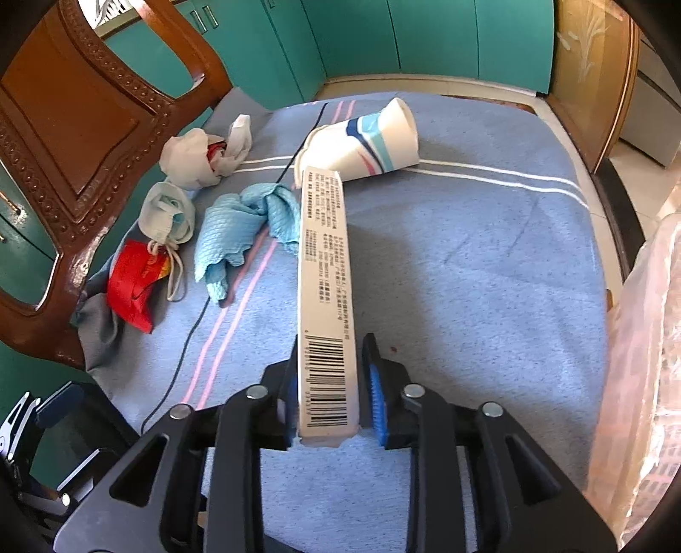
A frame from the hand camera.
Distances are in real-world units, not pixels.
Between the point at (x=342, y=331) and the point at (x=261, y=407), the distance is 0.04 meters.
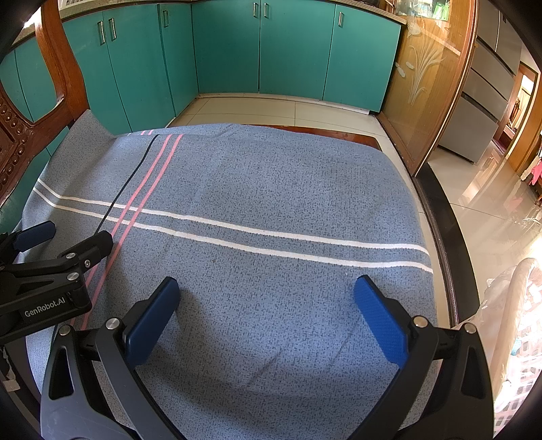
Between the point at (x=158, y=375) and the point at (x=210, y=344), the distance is 0.04 meters.
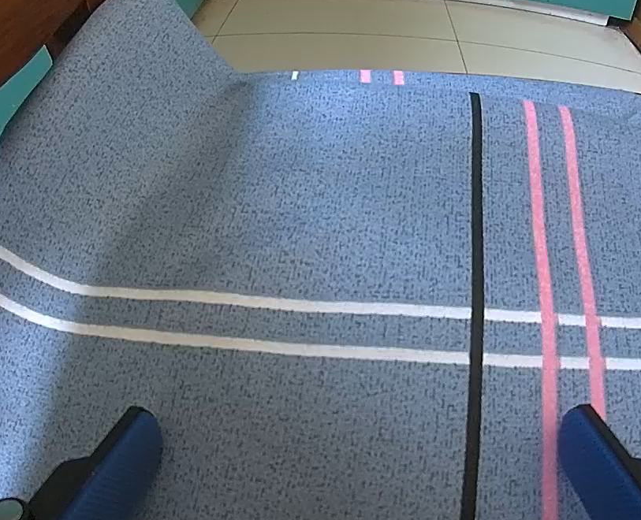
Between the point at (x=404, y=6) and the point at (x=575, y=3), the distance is 0.53 meters.
